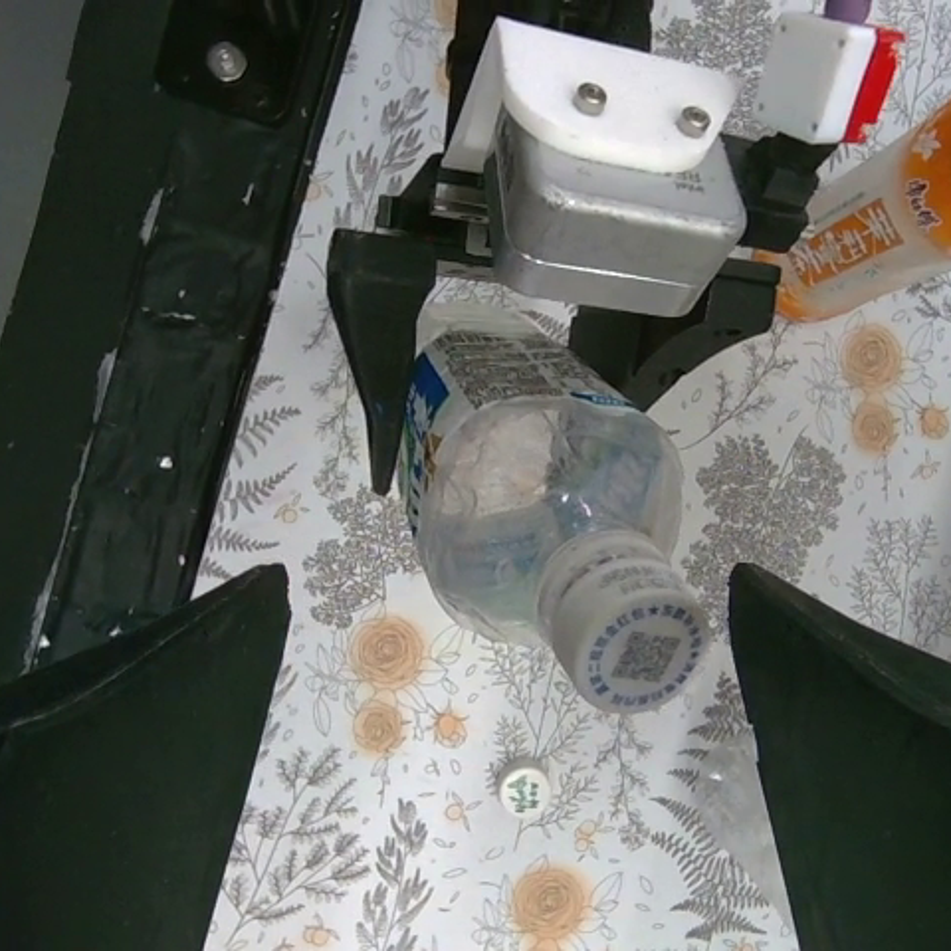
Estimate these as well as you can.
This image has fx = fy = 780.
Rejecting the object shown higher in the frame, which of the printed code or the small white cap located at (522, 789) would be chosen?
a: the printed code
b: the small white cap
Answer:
b
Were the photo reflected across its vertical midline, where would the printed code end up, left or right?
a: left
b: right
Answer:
a
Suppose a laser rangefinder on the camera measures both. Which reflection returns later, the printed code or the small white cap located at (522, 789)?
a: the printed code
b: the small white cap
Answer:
b
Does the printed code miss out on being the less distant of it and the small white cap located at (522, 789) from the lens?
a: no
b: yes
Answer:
a
